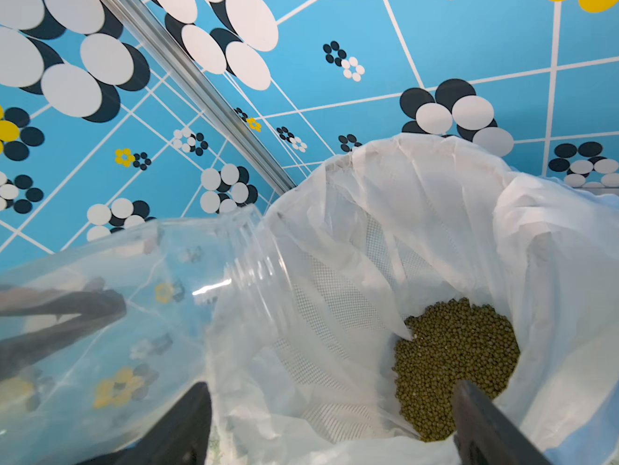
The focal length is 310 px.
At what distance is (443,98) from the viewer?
43.1 centimetres

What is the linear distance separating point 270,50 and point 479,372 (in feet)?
1.683

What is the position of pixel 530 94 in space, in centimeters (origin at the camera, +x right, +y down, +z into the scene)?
(27.6, -16.1, 37.1)

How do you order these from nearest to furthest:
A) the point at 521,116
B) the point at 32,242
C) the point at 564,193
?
1. the point at 564,193
2. the point at 521,116
3. the point at 32,242

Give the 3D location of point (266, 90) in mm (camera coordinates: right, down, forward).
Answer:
(-78, -247, 577)

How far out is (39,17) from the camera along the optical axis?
475 millimetres

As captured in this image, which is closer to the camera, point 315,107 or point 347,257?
point 347,257

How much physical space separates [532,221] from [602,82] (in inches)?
12.06

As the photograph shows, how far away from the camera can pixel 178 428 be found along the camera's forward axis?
0.263 ft

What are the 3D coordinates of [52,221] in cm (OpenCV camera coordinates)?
(-40.5, -1.7, 51.6)

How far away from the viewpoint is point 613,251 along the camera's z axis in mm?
141

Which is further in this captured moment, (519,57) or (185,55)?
(185,55)

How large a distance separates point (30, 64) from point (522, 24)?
66.1 cm

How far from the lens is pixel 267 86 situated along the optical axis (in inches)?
22.30

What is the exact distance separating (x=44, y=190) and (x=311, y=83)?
44.9cm

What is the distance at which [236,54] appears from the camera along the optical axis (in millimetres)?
540

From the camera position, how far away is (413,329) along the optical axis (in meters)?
0.419

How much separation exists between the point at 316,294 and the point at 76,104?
493 mm

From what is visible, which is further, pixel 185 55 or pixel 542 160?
pixel 185 55

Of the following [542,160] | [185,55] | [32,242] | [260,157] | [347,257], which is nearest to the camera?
[347,257]

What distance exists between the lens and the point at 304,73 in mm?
504

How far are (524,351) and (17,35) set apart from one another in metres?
0.686

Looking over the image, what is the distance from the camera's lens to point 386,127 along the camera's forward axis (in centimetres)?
51.7
